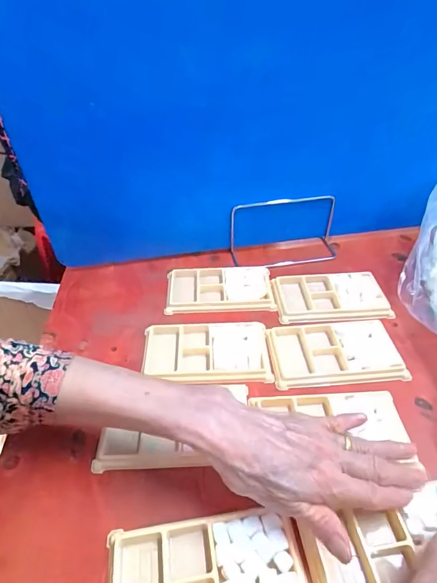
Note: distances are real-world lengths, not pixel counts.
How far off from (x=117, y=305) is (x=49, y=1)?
1.029ft

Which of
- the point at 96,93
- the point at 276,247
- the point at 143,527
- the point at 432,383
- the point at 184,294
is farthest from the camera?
the point at 276,247

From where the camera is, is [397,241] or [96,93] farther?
[397,241]

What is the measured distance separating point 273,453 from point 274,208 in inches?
13.79

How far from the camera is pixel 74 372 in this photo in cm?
27.7

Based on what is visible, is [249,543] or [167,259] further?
[167,259]

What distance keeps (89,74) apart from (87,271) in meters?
0.294

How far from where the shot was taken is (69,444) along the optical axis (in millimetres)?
337

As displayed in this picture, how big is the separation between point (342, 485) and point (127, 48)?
32.6cm

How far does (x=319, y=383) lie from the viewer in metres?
0.377

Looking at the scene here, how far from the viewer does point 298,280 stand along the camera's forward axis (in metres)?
0.496

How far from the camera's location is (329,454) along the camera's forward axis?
26.1 cm

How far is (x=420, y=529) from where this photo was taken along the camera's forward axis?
0.893 feet

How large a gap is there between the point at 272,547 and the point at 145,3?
1.119 feet

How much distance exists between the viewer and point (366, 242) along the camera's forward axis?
0.581 metres

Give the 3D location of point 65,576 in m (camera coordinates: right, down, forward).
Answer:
(-0.108, 0.202, 0.263)

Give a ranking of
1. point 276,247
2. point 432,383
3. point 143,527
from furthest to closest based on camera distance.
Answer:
point 276,247
point 432,383
point 143,527

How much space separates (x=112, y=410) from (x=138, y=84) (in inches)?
9.85

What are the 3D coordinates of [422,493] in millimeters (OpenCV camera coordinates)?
(160, 157, 289)

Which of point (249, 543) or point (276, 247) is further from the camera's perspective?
point (276, 247)

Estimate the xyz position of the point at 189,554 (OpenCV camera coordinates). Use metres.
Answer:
(-0.021, 0.191, 0.269)

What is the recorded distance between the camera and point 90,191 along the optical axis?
0.452 m

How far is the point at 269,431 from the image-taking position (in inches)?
10.38
